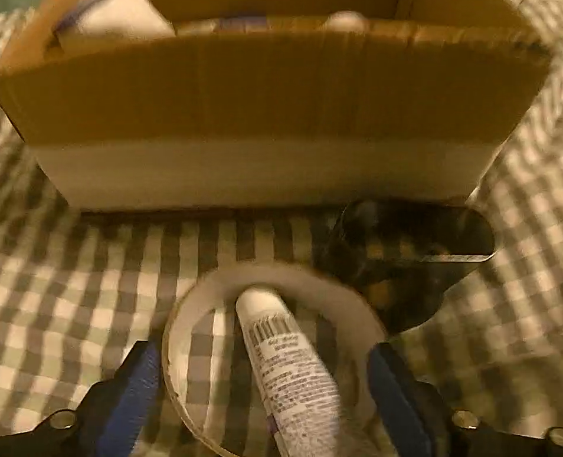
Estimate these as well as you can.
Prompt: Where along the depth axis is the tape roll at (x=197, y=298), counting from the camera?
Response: 14.6 cm from the camera.

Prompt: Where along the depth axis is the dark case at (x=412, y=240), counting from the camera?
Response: 17.6 cm from the camera.

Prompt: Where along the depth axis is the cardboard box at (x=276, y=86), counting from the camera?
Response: 11.0 cm from the camera.

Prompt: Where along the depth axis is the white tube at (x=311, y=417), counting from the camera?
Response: 10.4 cm from the camera.

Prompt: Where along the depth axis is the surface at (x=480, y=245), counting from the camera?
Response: 14.5 cm from the camera.

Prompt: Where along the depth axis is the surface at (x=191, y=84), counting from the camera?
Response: 10.7 cm from the camera.

